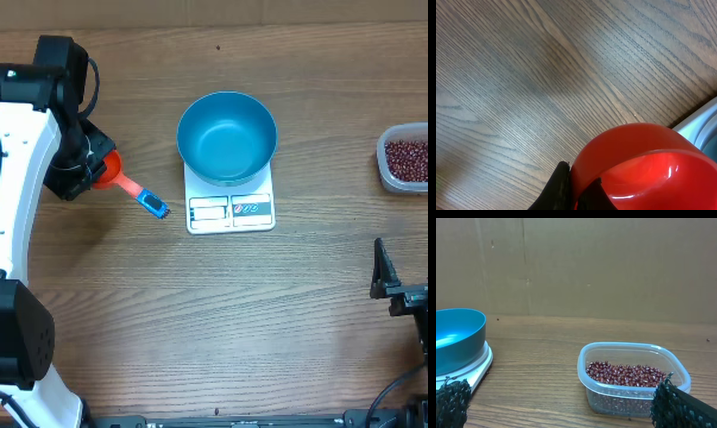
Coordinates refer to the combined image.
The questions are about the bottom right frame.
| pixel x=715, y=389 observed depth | 14.2 in |
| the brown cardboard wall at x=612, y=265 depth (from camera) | 22.0 in |
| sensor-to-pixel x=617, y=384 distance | 12.0 in |
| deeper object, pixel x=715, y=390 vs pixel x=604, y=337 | Pixel x=604, y=337 |
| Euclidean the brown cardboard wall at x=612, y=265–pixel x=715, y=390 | 15.1 in |
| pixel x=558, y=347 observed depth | 18.3 in |
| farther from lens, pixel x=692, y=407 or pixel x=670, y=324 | Pixel x=670, y=324 |
